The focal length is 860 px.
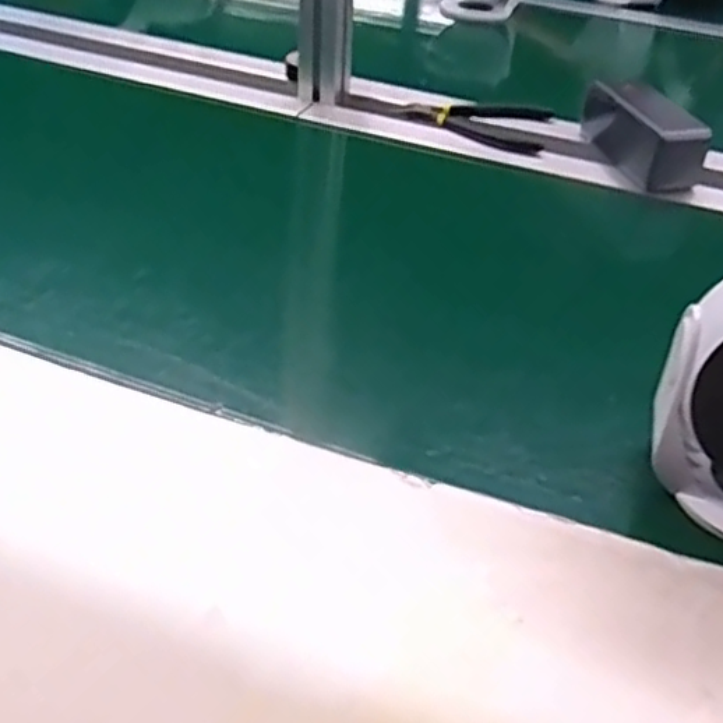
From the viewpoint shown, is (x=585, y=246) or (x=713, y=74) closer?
(x=585, y=246)

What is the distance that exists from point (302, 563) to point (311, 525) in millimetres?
24

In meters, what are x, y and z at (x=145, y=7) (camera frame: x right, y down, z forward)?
(-0.312, -0.512, 1.229)

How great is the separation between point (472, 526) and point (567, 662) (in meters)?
0.077

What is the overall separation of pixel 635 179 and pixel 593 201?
0.040 m

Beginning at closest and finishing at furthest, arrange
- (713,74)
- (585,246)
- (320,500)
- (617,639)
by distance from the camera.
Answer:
(617,639), (320,500), (585,246), (713,74)

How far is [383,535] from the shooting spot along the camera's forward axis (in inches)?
16.22

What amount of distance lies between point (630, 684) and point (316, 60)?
2.119ft

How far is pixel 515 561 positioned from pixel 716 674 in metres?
0.094

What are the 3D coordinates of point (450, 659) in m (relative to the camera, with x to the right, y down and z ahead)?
(0.037, 0.124, 0.362)

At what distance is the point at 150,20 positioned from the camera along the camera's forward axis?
1242 millimetres

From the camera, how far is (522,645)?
0.369m

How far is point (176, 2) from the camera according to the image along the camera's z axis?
4.225 ft

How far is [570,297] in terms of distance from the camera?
0.788m

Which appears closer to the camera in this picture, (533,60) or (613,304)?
(613,304)

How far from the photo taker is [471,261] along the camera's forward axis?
2.662 ft

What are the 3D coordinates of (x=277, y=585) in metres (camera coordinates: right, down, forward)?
(-0.038, 0.100, 0.388)

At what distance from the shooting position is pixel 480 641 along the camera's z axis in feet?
1.213

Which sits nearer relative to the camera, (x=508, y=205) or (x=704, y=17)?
(x=508, y=205)

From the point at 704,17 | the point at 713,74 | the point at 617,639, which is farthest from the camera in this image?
the point at 713,74

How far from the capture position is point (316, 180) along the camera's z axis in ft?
2.907

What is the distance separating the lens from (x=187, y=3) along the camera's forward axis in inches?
51.96

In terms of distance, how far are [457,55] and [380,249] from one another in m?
0.420
